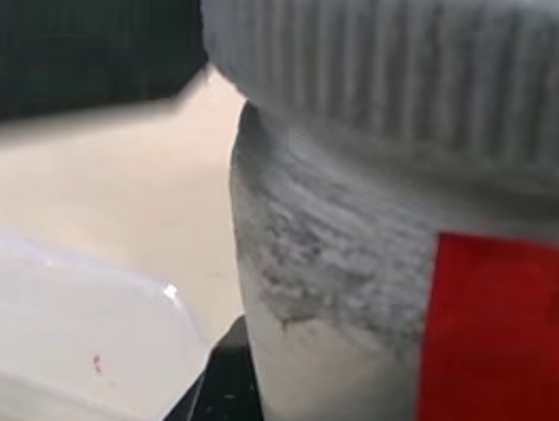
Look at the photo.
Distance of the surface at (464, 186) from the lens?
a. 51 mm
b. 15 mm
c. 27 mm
a.

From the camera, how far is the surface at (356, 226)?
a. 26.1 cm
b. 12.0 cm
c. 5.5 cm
c.

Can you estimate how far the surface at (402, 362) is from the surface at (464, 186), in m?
0.012 m

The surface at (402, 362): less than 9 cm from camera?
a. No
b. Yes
b.

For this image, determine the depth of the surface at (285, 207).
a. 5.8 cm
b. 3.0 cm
a.

